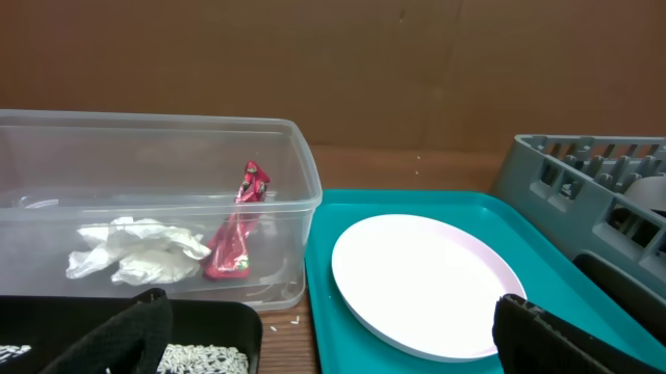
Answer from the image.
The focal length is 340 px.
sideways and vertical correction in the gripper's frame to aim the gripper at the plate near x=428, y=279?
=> Move 9.5 centimeters right and 16.0 centimeters down.
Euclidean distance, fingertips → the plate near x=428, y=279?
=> About 26.8 centimeters from the plate near x=428, y=279.
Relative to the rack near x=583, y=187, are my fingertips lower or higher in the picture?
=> In the picture, the fingertips appear lower than the rack near x=583, y=187.
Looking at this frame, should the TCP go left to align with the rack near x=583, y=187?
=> no
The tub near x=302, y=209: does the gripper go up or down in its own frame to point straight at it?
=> It's down.
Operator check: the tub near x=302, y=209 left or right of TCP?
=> Left, I think.
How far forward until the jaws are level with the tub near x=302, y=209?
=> About 15.5 centimeters, forward only.
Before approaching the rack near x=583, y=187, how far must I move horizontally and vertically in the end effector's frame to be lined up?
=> It's 28.9 centimeters right and 9.8 centimeters down.
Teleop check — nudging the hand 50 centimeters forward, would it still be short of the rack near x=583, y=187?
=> no
